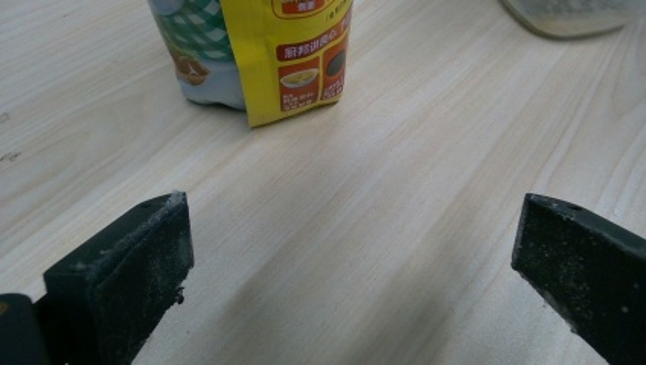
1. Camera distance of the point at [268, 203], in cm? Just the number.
13.6
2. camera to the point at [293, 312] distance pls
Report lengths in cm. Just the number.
11.5
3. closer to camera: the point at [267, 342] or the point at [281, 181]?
point at [267, 342]
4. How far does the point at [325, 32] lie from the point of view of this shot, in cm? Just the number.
11.6
